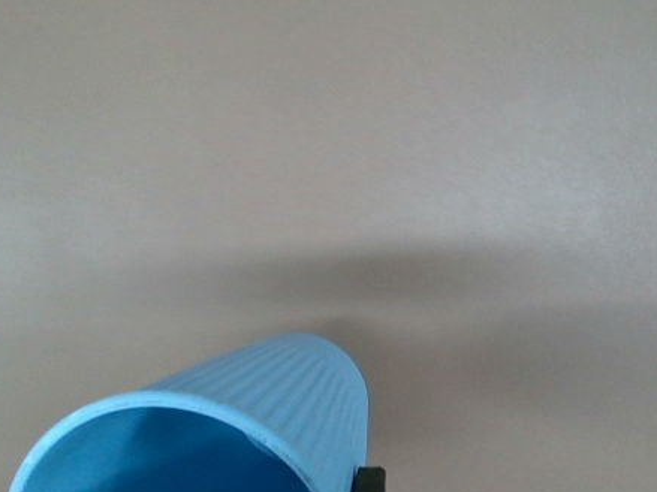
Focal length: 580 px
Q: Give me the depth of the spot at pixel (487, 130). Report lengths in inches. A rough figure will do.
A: 13 inches.
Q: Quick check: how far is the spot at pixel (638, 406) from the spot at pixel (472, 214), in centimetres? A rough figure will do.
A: They're about 15 centimetres apart.
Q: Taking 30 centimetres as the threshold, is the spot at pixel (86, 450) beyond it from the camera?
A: no
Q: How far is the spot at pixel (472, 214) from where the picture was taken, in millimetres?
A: The depth is 327 millimetres.
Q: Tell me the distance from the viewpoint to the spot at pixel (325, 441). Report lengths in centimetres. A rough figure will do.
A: 15 centimetres, roughly.
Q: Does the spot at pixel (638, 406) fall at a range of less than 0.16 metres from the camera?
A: no
